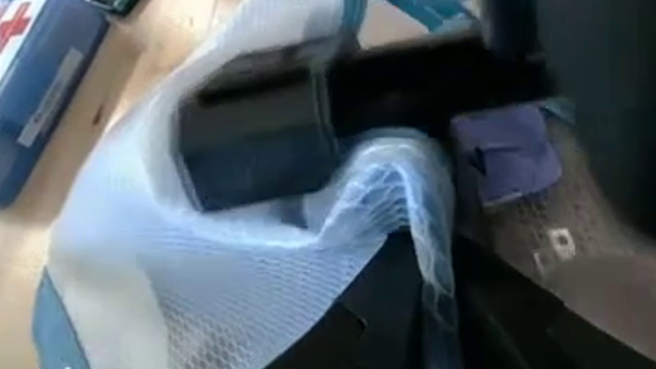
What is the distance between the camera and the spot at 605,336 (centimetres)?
6 cm
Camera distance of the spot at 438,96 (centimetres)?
12 cm
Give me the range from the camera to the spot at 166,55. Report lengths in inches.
15 in
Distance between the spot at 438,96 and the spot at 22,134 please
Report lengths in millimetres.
359 mm
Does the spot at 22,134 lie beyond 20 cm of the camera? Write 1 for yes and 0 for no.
1
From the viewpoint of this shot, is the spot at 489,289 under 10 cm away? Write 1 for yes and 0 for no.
1
